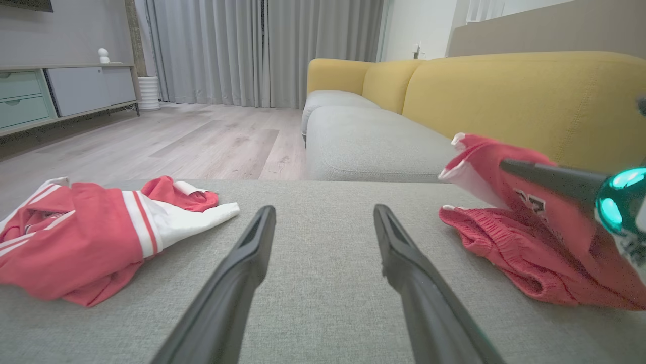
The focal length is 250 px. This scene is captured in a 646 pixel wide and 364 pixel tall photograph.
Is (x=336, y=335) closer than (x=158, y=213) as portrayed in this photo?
Yes

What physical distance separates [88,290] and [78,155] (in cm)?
187.7

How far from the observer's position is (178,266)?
9.16 inches

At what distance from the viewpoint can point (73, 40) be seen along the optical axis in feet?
6.611

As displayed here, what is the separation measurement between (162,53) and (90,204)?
159.82 inches

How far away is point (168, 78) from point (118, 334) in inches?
162.36

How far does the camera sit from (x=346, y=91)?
8.477ft

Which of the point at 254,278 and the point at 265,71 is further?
the point at 265,71

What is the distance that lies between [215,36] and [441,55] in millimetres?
2895

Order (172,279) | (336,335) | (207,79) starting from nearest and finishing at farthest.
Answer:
(336,335), (172,279), (207,79)

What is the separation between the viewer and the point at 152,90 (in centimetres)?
273.6

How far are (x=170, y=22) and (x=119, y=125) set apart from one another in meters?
1.844

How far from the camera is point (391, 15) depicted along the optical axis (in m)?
2.826

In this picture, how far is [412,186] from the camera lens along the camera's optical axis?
454 millimetres

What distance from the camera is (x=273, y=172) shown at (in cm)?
144.1

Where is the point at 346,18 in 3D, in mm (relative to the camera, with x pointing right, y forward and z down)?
(307, 3217, -2316)

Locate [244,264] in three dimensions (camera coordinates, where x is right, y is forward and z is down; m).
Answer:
(-0.024, 0.075, 0.022)

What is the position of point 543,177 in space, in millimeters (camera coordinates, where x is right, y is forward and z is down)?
(181, 196, -13)

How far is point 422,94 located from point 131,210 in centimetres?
148.3

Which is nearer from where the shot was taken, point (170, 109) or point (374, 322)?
point (374, 322)

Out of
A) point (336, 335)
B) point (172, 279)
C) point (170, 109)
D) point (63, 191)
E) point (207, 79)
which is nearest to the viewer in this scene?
point (336, 335)

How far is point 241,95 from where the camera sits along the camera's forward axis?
11.513 ft

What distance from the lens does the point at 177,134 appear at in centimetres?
202.0
